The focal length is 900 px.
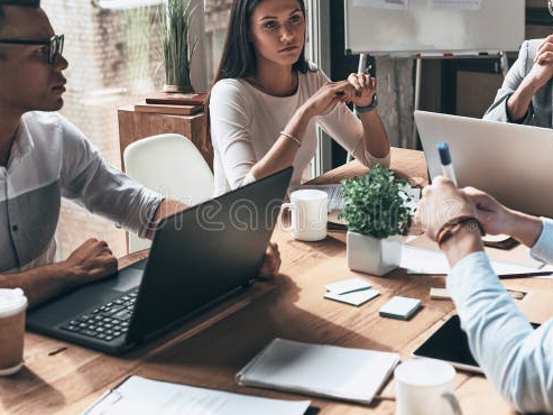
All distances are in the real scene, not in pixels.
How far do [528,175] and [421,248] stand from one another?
0.33 metres

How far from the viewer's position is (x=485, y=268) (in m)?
1.28

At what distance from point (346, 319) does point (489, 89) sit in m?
2.90

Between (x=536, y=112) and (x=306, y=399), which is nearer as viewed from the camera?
(x=306, y=399)

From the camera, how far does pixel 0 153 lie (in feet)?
6.21

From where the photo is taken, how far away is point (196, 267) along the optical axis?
1.48 meters

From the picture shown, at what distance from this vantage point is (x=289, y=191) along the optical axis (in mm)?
2371

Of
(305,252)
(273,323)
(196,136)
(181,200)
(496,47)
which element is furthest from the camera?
(496,47)

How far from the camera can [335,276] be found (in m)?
1.76

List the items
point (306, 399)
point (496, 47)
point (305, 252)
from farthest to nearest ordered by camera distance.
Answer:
point (496, 47)
point (305, 252)
point (306, 399)

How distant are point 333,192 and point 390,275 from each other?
574 mm

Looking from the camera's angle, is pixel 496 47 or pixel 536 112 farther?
pixel 496 47

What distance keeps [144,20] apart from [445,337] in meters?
2.30

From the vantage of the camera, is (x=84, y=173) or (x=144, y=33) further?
(x=144, y=33)

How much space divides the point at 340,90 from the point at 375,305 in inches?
37.8

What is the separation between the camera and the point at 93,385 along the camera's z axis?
1335 mm

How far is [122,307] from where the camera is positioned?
1577mm

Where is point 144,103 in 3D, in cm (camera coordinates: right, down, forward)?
(-48, -37, 324)

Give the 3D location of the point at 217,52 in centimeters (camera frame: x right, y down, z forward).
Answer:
(-24, -64, 370)

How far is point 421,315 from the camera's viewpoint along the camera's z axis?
1560 millimetres

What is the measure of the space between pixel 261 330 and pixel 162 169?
3.47 feet

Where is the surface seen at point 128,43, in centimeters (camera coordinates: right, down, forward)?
(-55, -61, 336)

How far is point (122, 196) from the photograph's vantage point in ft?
6.88
